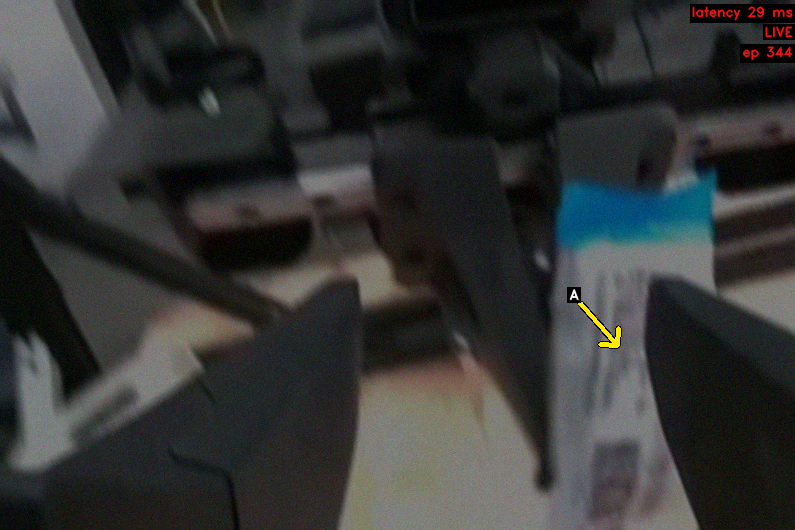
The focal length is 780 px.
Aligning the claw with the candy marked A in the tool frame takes 0.02 m to the right and 0.03 m down.
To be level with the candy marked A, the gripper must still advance 0.03 m.
